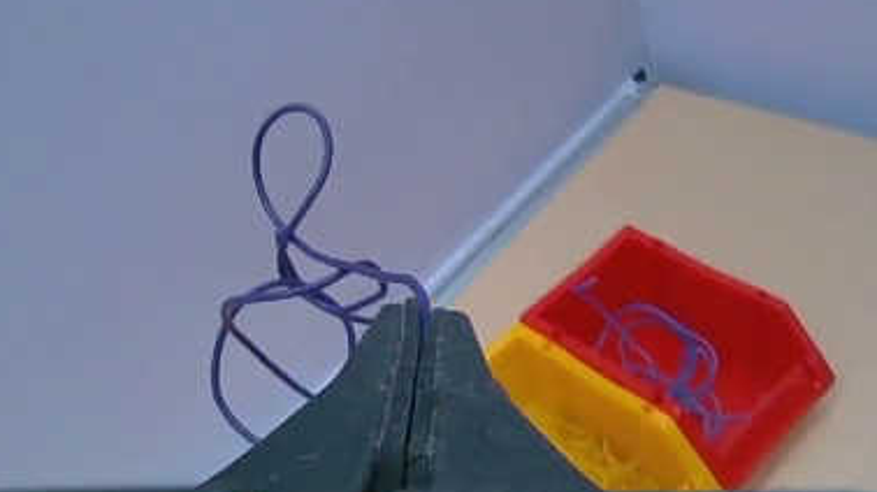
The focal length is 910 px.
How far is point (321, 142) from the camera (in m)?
0.667
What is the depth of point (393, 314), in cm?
13.7
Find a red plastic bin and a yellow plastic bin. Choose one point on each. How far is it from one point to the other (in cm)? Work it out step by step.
Red plastic bin: at (771, 374), depth ~ 62.9 cm
Yellow plastic bin: at (618, 437), depth ~ 59.4 cm
Gap in the image plane ~ 11.8 cm
Depth gap = 62.9 - 59.4 = 3.5 cm
Distance = sqrt(gap in the image plane**2 + depth gap**2) = sqrt(11.8**2 + 3.5**2) = 12.3 cm
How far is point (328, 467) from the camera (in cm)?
8.2
